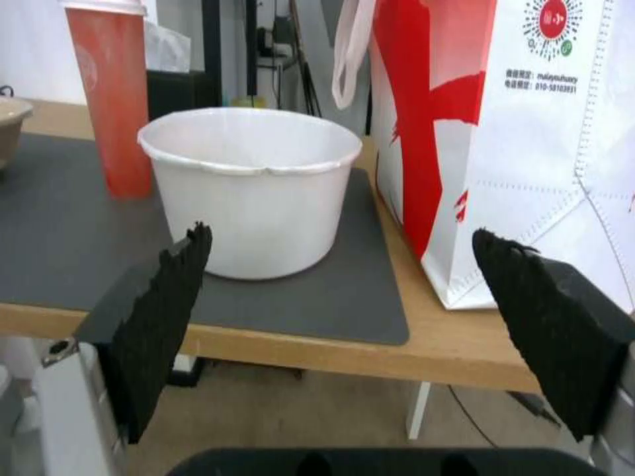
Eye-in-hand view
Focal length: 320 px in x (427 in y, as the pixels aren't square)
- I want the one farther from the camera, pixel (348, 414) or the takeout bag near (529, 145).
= pixel (348, 414)
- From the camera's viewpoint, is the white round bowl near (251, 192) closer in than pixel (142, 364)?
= no
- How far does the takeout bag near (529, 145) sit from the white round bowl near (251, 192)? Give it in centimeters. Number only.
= 23
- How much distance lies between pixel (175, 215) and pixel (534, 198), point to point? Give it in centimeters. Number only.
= 32
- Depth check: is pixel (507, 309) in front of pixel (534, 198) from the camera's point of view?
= yes
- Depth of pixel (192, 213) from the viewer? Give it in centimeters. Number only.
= 29
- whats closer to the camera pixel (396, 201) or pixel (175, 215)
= pixel (175, 215)
